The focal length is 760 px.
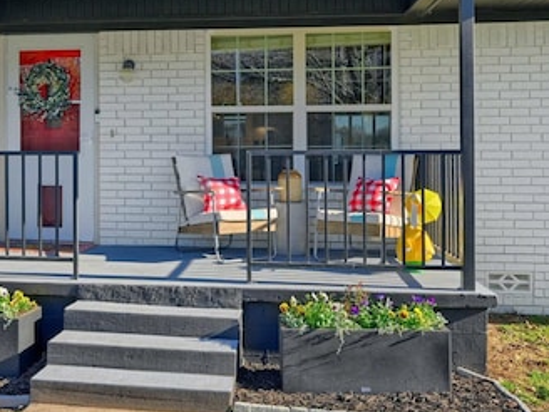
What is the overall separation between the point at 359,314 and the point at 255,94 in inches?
107

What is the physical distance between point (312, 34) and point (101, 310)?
319 cm

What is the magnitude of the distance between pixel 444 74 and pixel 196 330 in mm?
3281

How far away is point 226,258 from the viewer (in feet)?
19.4

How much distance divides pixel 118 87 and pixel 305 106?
163cm

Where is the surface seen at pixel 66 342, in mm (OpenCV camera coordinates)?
(-1182, 777, 4271)

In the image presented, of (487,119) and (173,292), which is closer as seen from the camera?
(173,292)

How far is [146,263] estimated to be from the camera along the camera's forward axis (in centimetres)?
557

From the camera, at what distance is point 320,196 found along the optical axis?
632 cm

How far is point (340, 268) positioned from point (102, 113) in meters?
2.53

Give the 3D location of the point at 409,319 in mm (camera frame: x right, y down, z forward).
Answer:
(728, 616, 4385)

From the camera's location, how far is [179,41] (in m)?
6.48

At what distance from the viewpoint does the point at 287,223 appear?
5.48 m

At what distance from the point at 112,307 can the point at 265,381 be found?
1023 mm

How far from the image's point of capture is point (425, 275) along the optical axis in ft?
17.6

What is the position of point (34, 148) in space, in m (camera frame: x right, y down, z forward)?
(-2.14, -0.51, 6.61)

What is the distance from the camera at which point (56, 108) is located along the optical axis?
652 centimetres

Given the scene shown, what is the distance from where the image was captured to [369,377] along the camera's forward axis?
4317 mm

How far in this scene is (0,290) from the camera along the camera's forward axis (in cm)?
463

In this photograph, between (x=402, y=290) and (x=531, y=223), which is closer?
(x=402, y=290)

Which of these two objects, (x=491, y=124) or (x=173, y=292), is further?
(x=491, y=124)
